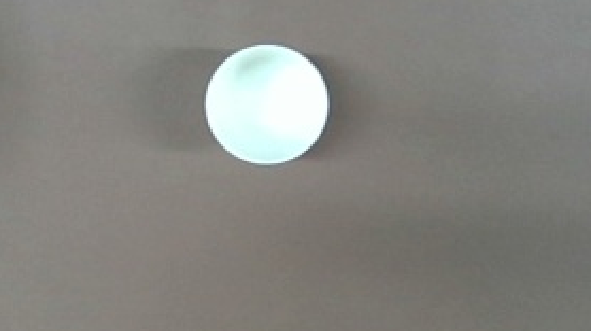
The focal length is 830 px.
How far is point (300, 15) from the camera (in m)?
0.601
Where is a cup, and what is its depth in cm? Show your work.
Position in the image: (264, 96)
Opposite edges: (207, 105), (328, 105)
Size in the image = 328 - 207 = 121 px
Real size ≈ 7.8 cm
Depth = focal length × real size / size in the image = 830 × 7.8 / 121 = 53.5 cm
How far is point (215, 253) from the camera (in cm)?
62.5
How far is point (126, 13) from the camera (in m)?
0.608
